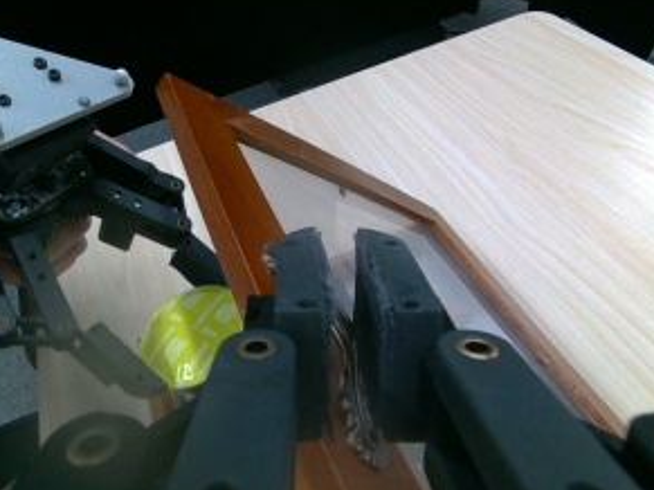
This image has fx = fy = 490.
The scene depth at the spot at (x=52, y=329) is 0.188m.
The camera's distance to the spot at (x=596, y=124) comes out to 0.444m.
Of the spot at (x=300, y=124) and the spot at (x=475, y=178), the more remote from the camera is the spot at (x=300, y=124).
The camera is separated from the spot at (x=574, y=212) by 0.383m.
